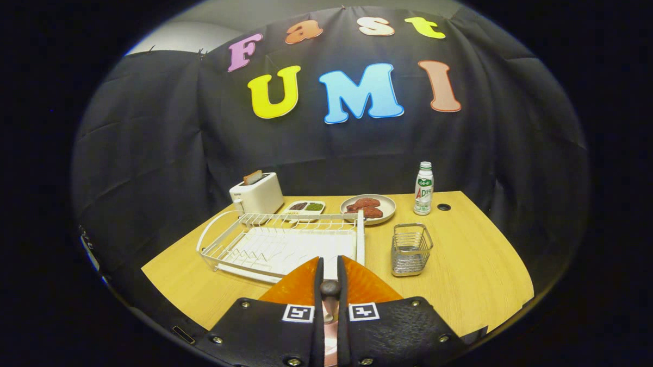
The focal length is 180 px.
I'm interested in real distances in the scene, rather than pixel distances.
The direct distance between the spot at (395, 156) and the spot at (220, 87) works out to one hundred twelve centimetres.
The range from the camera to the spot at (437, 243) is thirty-eight centimetres.
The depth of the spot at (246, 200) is fifty-eight centimetres.
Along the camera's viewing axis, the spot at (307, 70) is seventy centimetres out.
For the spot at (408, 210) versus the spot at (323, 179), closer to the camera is the spot at (408, 210).
